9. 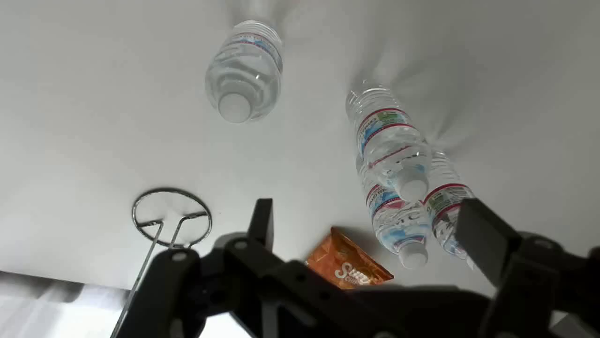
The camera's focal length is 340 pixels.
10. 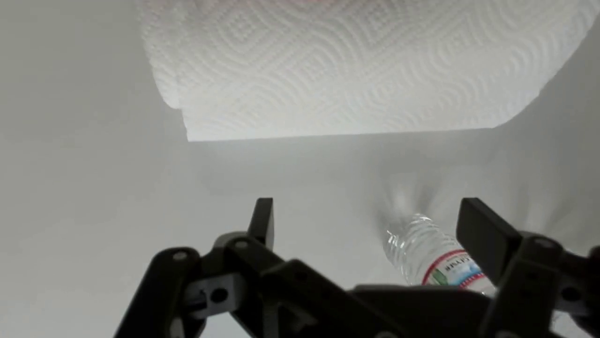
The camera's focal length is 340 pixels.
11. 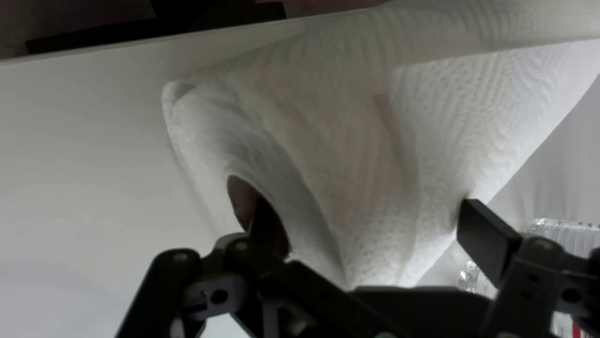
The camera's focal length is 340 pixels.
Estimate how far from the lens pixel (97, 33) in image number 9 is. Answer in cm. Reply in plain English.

About 41.2 centimeters from the camera.

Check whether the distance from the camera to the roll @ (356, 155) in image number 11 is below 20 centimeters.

Yes

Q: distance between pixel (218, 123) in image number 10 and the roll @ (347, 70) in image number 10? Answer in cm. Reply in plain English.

My estimate is 10.1 centimeters.

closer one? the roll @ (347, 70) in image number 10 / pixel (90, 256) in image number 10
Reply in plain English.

Going with the roll @ (347, 70) in image number 10.

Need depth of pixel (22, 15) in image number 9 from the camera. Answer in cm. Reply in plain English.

Roughly 39.9 centimeters.

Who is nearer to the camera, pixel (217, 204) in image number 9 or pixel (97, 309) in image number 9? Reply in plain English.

Pixel (217, 204) in image number 9.

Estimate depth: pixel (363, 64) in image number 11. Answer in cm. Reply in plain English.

It's roughly 13.6 centimeters from the lens.

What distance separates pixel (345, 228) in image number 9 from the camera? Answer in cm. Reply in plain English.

60.1 centimeters from the camera.

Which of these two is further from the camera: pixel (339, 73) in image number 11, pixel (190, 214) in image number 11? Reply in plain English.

That would be pixel (190, 214) in image number 11.

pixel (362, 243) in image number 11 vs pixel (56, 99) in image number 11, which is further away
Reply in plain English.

Pixel (56, 99) in image number 11 sits farther back.

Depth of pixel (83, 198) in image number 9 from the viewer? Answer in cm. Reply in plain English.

About 55.2 centimeters from the camera.

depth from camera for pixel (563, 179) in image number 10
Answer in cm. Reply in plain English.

Pixel (563, 179) in image number 10 sits about 40.9 centimeters away.

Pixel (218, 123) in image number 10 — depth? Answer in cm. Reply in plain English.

Roughly 25.4 centimeters.

